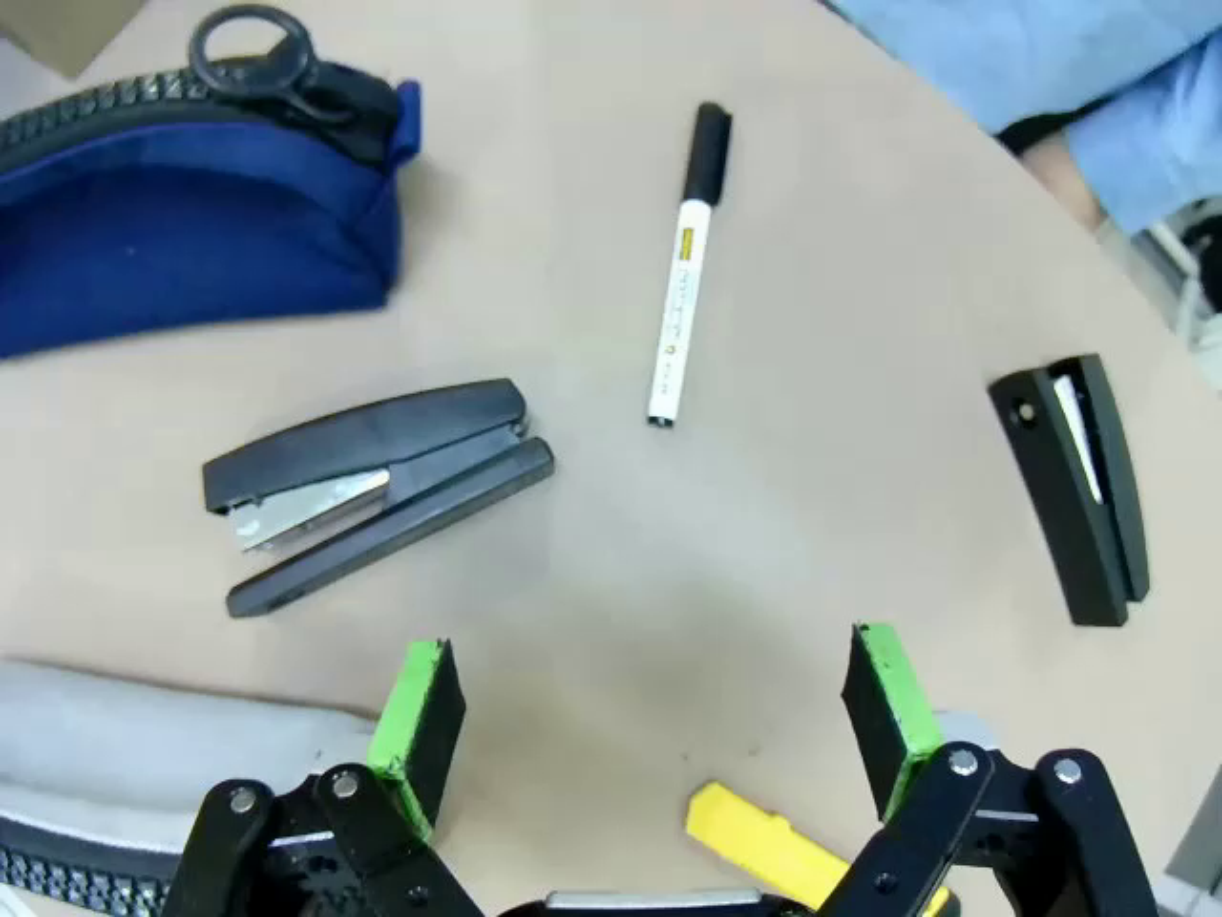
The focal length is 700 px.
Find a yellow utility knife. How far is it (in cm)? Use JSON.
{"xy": [762, 837], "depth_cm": 23.8}
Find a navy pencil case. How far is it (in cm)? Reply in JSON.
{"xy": [193, 213], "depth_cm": 18.6}
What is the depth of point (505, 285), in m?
0.253
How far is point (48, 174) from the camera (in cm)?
15.2
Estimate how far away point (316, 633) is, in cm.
23.4
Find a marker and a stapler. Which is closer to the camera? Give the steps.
Marker: pixel (686, 268), depth ≈ 25.5 cm
Stapler: pixel (373, 488), depth ≈ 22.1 cm
Compare the depths: 22.1 < 25.5
Answer: stapler
